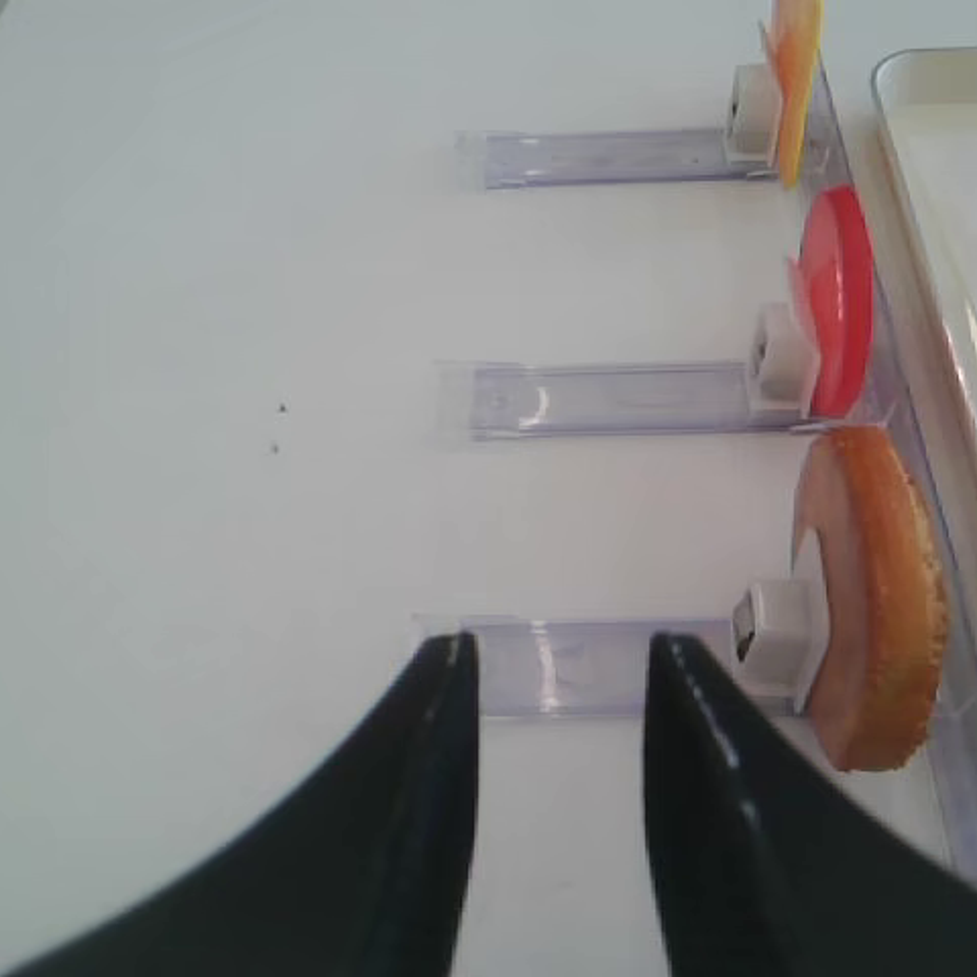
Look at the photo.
**Teleop check — nudging the hand 20 cm forward, would it still be short of the bun near (857, 493)? (yes/no)**
no

**How far is the bun near (857, 493) displaced sideways from the gripper fingers, in centimeters?**
right by 7.1

